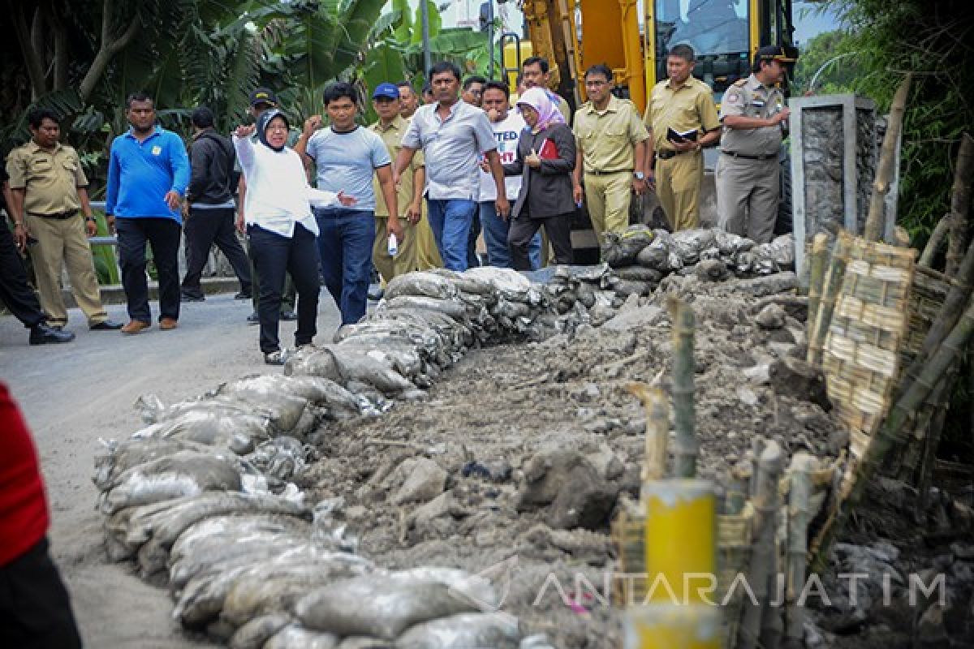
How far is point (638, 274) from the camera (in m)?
9.48
